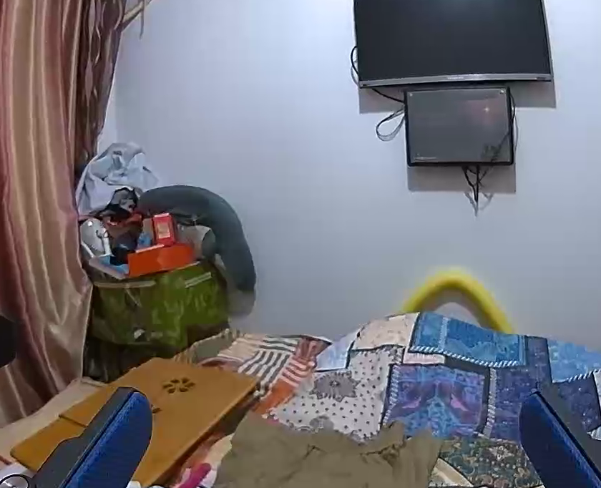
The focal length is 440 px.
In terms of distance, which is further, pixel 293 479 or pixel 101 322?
pixel 101 322

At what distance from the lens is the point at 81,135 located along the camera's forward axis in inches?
76.69

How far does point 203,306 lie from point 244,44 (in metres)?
1.165

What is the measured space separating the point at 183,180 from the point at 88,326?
81.0cm

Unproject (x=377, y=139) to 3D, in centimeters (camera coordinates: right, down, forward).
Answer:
(29.5, -40.8, 167.5)

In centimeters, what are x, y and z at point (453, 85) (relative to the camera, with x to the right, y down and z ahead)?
(54.9, -58.8, 147.5)

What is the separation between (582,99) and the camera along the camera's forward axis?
1.324 meters

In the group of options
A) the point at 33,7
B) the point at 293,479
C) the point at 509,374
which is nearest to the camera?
the point at 293,479

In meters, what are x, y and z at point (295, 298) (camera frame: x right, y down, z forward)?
(-0.024, 0.238, 1.918)

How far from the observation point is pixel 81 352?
1.614 meters

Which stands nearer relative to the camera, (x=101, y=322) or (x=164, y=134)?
(x=101, y=322)

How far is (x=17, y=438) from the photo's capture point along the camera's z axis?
94.3cm

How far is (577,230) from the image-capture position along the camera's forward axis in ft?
4.633

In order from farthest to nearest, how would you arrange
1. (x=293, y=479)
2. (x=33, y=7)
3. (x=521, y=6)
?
(x=33, y=7)
(x=521, y=6)
(x=293, y=479)

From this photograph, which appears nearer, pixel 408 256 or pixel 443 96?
pixel 443 96

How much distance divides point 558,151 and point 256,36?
1339 millimetres

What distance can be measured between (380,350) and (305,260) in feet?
3.272

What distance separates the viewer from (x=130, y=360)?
1.796m

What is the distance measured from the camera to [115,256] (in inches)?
68.06

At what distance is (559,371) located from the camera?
0.720 meters

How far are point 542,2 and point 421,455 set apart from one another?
5.143ft

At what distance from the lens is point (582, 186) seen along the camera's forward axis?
137.9 centimetres

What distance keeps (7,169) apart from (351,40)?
4.841 feet
